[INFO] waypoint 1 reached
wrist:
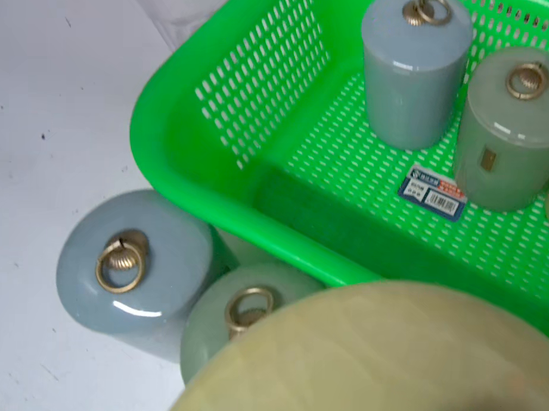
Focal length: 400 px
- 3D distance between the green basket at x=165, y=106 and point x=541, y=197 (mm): 276
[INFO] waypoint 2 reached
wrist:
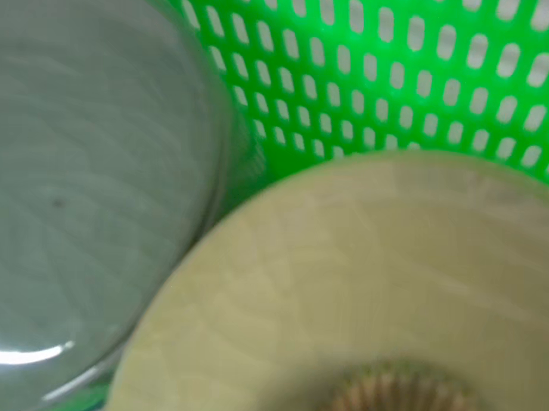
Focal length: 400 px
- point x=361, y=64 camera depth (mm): 110
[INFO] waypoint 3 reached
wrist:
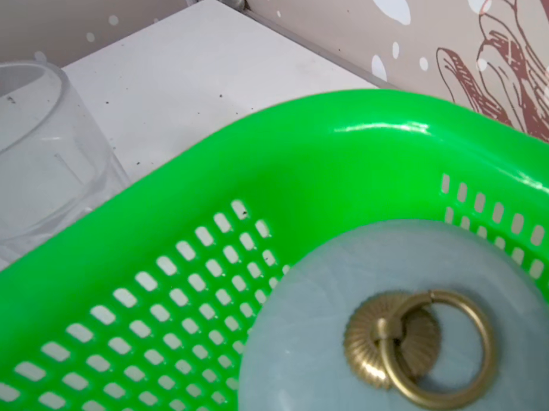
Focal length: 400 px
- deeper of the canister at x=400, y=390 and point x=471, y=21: point x=471, y=21
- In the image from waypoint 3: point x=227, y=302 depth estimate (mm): 161
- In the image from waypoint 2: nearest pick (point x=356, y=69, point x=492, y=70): point x=492, y=70
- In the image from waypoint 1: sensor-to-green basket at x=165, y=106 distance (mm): 272
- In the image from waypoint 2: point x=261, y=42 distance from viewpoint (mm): 122
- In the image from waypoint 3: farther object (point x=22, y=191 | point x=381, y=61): point x=381, y=61
